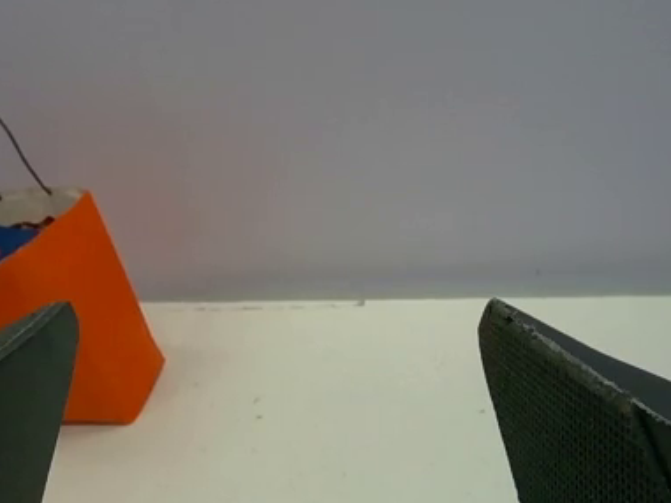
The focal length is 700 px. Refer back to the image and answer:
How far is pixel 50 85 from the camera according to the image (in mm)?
885

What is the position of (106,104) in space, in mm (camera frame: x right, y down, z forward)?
(-303, -194, 887)

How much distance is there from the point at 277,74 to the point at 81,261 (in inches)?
12.41

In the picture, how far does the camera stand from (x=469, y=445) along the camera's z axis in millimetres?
717

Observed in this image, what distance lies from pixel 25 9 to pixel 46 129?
0.552ft

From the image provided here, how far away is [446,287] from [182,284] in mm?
392

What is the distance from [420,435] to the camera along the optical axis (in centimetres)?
73.7

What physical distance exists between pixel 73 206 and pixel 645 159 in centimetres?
63.8

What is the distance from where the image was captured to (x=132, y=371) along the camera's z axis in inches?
32.39

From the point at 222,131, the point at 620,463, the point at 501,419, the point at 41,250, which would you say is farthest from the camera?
the point at 222,131

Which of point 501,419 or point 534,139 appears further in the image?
point 534,139

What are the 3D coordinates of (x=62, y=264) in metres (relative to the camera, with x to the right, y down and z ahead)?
(-0.290, 0.014, 0.717)

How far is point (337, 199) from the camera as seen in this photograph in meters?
0.903

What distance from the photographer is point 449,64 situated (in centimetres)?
77.5

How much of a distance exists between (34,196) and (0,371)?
76.8cm

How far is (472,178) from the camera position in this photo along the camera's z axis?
2.791ft

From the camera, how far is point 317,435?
75.9 cm

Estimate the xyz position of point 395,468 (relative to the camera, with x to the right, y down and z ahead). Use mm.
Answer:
(59, 216, 708)

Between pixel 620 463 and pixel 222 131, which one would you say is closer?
pixel 620 463

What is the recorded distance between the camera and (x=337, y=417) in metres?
0.776

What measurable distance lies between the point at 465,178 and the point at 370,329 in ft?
0.726

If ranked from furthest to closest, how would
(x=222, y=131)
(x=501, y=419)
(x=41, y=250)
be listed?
(x=222, y=131), (x=41, y=250), (x=501, y=419)

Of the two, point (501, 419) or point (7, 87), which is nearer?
point (501, 419)
